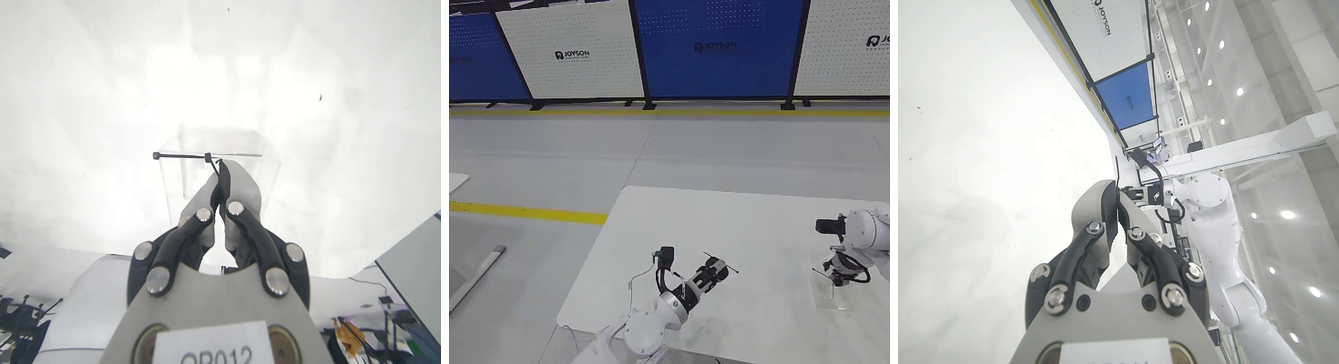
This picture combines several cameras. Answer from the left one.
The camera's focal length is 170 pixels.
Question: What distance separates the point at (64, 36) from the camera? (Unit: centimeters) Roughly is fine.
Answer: 11 centimeters

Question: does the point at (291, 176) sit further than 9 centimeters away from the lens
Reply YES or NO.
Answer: YES

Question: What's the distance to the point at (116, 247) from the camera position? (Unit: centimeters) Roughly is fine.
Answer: 27 centimeters

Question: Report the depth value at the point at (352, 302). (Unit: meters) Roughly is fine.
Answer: 2.21 meters

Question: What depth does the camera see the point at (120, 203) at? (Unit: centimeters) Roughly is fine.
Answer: 20 centimeters

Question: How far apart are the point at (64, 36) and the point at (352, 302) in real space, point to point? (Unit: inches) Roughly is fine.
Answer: 136 inches

